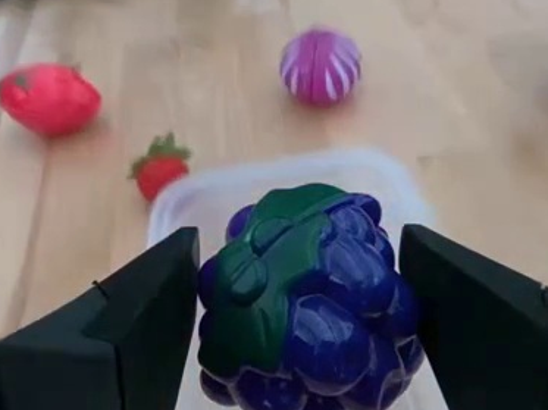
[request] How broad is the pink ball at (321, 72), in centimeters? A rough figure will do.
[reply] It's about 5cm across.
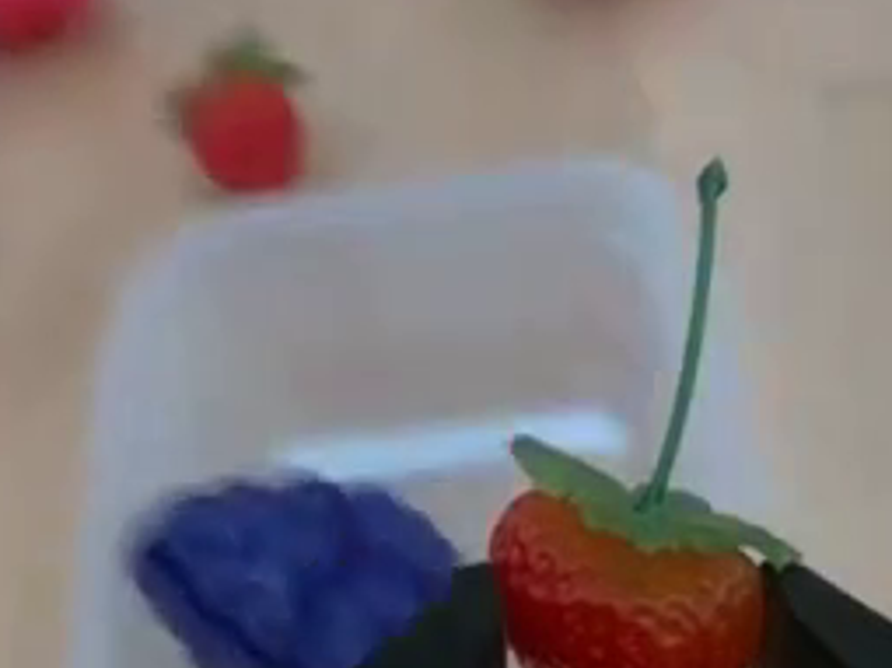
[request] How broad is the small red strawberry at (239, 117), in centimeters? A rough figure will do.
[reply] It's about 3cm across.
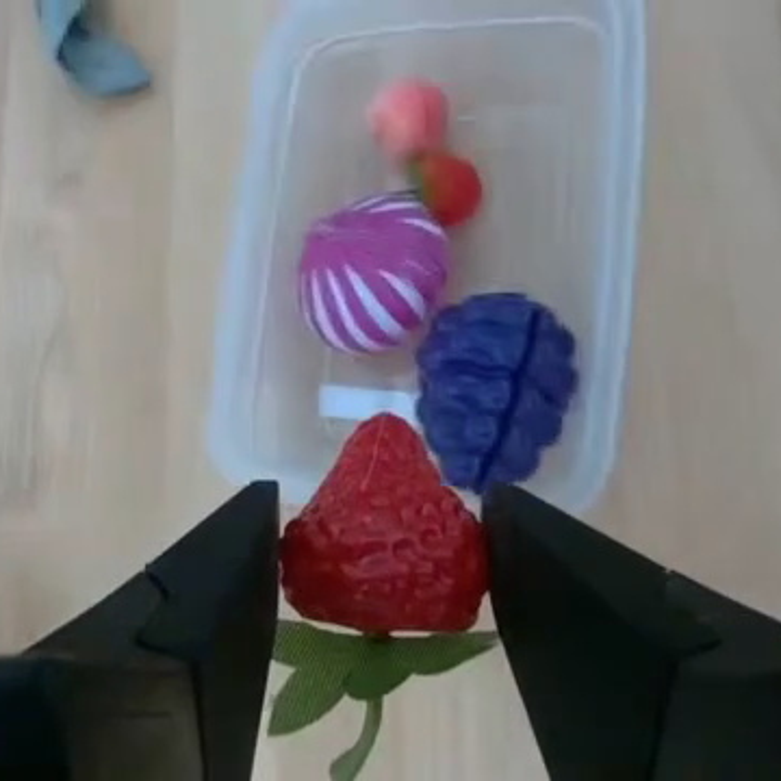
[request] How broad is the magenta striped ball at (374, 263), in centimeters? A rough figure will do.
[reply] It's about 5cm across.
